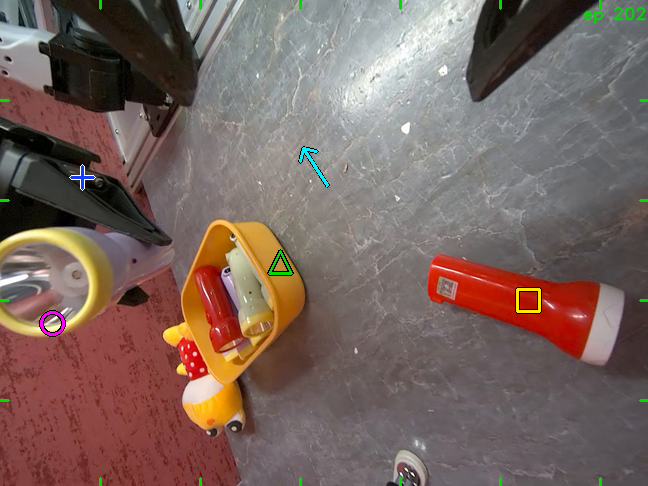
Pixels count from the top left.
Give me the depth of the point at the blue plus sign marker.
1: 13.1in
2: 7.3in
2: 7.3in
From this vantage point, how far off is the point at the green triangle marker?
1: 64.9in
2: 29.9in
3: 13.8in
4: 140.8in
3: 13.8in
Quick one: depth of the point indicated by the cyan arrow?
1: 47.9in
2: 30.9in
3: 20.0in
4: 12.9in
4: 12.9in
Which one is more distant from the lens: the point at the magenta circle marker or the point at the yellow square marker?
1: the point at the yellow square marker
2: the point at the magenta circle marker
1: the point at the yellow square marker
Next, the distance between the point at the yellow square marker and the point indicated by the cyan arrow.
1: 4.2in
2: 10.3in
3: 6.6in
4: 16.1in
2: 10.3in
